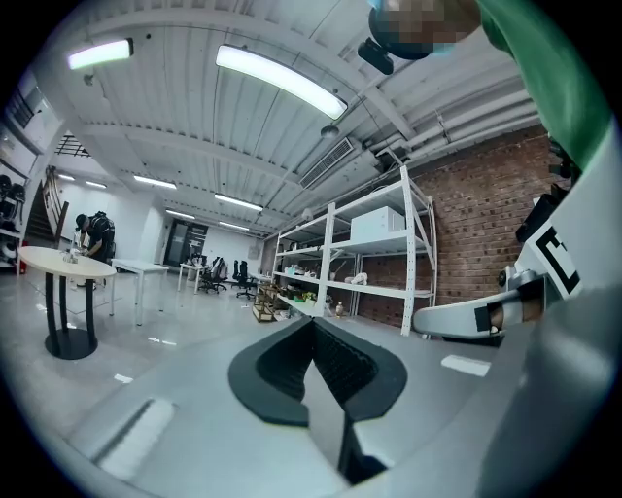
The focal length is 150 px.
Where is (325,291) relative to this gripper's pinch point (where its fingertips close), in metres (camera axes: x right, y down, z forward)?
(0.168, 0.455, 1.475)

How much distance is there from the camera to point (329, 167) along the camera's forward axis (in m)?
1.962

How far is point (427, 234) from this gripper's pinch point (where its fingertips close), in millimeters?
1737

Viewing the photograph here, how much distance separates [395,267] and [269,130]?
8.093ft

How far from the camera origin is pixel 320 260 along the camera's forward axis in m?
2.905

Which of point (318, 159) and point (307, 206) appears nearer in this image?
point (318, 159)

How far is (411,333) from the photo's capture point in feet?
3.624

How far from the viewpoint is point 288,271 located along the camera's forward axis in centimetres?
267.8

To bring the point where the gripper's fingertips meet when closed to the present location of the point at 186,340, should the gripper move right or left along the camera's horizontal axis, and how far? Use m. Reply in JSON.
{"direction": "left", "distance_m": 1.494}

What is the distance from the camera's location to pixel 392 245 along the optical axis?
1251 millimetres

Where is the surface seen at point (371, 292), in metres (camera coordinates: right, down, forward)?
(0.483, 0.360, 1.054)

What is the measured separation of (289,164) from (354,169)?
1.205 metres

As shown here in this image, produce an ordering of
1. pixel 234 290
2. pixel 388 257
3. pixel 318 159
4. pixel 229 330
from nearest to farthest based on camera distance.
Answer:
pixel 388 257, pixel 229 330, pixel 318 159, pixel 234 290

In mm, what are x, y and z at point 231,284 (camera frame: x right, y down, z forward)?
(-3574, 1786, 6173)

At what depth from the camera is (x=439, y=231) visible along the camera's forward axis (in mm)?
1201

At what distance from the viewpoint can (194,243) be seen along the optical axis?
517.9 cm

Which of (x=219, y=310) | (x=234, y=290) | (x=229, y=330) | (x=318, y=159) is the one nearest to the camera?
(x=229, y=330)

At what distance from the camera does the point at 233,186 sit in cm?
323.2

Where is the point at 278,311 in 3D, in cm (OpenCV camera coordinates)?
(-60.8, 130.0, 270.4)

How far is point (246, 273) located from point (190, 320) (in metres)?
2.876

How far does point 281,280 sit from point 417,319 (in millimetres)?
4243

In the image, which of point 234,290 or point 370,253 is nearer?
point 370,253

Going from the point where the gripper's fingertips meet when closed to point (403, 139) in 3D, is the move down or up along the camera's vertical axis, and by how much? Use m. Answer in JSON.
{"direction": "up", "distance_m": 1.272}

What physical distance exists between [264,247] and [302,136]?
5.340m

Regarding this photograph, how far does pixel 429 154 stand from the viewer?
1.185 m

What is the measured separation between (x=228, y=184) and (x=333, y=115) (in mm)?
3043

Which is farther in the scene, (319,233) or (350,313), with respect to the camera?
(319,233)
